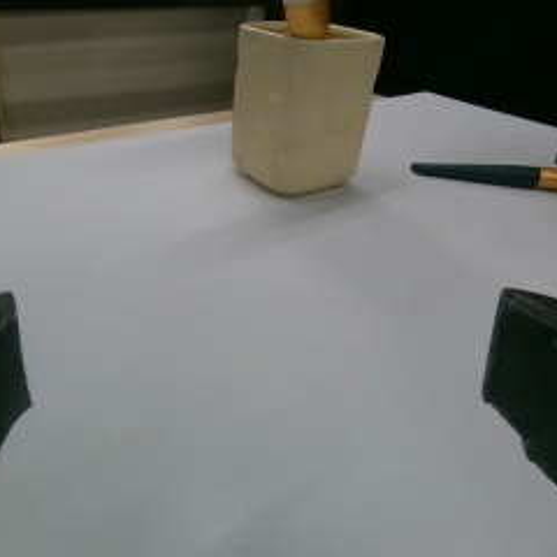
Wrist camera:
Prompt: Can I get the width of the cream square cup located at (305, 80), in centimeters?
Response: ~9.5 centimeters

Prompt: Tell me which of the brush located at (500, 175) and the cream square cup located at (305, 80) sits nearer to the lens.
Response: the cream square cup

